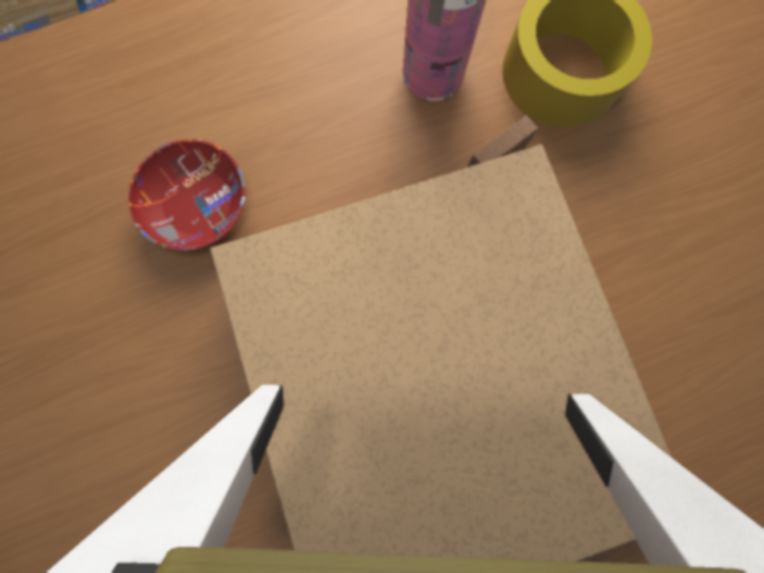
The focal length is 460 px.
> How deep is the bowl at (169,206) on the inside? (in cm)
1.9 centimeters.
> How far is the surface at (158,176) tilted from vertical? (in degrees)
48 deg.
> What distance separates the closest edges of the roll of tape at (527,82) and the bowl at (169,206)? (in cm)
23.2 centimeters.
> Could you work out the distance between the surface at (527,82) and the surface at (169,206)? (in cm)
30.2 centimeters.
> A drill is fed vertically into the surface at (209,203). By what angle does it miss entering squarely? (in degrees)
0 deg.
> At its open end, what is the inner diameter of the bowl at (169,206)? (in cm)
8.6 centimeters.
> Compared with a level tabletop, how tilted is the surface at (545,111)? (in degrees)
90 deg.
